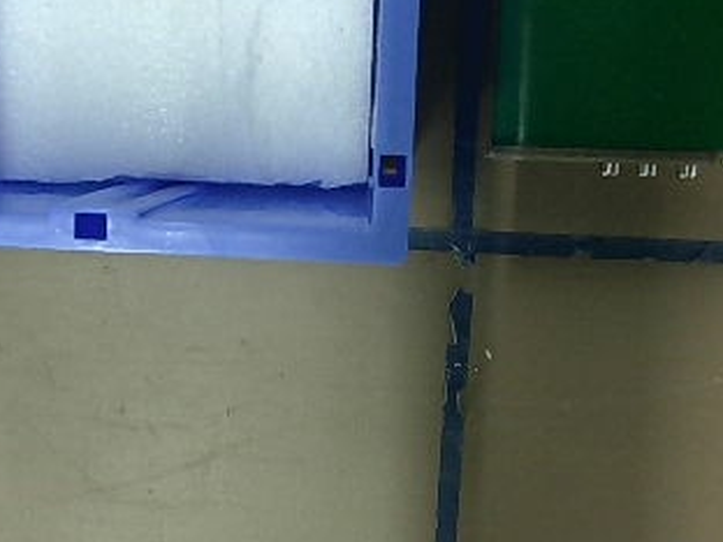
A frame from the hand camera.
What depth does the camera see the point at (300, 422) at?
19.1 inches
What depth does the camera see the point at (31, 103) at?
17.2 inches
What depth does the camera see the point at (117, 297) at?
18.8 inches
What depth does the camera see the point at (110, 422) at?
19.1 inches
What depth does the camera see the point at (710, 235) at?
18.6 inches
What depth does the camera see the point at (656, 489) at?
19.2 inches
Estimate depth: the point at (501, 1).
15.7 inches
Give the 3D distance separating the point at (300, 422) and the point at (110, 422).
3.4 inches
